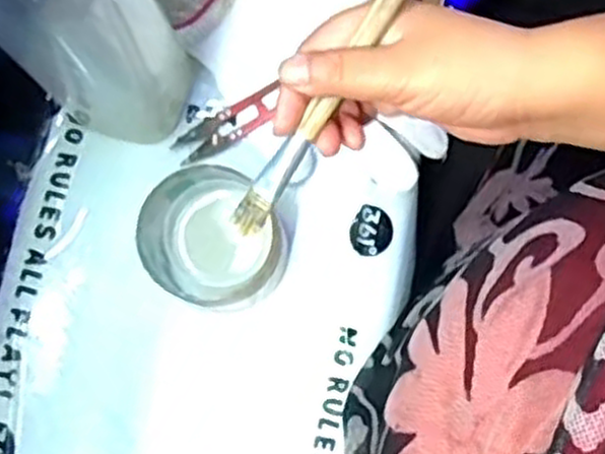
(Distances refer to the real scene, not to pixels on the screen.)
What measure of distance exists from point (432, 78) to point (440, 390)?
141 mm

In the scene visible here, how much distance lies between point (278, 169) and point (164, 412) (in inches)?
7.70

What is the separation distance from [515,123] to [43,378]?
335mm

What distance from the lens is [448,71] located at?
35.4 cm

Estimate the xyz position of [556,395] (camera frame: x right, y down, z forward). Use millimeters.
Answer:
(101, 67, 304)

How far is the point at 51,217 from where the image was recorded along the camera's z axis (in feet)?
1.781

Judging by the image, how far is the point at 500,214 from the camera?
0.576 metres

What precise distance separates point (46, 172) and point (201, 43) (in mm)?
133

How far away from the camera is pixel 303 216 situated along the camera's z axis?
52.7cm

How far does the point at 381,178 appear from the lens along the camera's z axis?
0.523m

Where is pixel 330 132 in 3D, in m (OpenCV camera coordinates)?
(0.014, -0.047, 0.398)

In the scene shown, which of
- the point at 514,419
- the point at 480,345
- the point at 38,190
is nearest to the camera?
the point at 514,419

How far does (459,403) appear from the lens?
0.339 m

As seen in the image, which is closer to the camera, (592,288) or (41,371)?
(592,288)

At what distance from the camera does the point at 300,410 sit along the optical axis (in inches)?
19.67

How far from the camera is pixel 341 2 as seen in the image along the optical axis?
1.802 feet

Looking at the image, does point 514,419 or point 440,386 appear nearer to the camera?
point 514,419

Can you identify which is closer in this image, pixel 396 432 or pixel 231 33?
pixel 396 432

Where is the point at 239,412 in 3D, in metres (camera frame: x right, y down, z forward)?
(-0.039, 0.118, 0.505)

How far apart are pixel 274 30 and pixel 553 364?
329mm

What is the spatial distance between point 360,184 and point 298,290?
0.081 m

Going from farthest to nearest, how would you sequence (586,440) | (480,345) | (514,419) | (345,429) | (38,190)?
(38,190) → (345,429) → (480,345) → (514,419) → (586,440)

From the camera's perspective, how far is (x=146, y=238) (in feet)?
1.589
